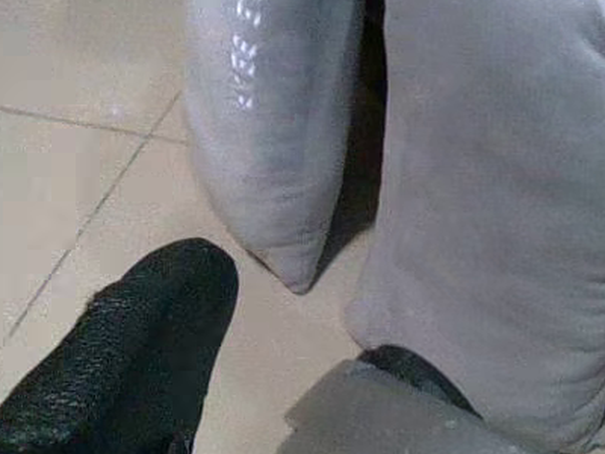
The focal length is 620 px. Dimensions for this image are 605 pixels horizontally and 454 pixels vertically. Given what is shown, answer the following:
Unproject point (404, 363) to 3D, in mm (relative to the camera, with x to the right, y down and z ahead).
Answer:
(49, 66, 292)

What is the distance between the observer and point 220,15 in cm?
52.4

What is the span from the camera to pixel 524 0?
0.348m

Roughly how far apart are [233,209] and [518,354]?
0.329 m

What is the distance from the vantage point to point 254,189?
0.613 meters

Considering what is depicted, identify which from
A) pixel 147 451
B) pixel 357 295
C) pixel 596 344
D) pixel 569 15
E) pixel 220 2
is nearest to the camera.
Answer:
pixel 147 451

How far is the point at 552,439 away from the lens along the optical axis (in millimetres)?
513

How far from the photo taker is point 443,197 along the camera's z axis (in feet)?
1.443

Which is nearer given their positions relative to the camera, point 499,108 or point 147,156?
point 499,108

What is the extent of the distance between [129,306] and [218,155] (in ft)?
1.815

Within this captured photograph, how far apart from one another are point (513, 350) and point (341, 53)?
0.278m

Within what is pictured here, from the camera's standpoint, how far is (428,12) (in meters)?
0.398

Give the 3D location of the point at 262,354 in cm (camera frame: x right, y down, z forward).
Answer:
(-4.1, 13.9, 67.9)

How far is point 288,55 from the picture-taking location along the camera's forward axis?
50.7cm

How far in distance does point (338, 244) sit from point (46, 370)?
0.666 meters

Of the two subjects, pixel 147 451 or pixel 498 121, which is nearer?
pixel 147 451

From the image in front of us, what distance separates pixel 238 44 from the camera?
51.8 centimetres

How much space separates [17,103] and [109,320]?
104.3 centimetres

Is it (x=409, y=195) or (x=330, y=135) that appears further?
(x=330, y=135)

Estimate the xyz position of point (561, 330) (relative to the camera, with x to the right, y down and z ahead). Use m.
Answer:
(0.189, 0.076, 0.430)

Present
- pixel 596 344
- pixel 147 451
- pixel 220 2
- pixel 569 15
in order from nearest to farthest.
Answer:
pixel 147 451 < pixel 569 15 < pixel 596 344 < pixel 220 2

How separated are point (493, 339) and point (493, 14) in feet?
0.807

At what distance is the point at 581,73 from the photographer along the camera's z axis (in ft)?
1.075
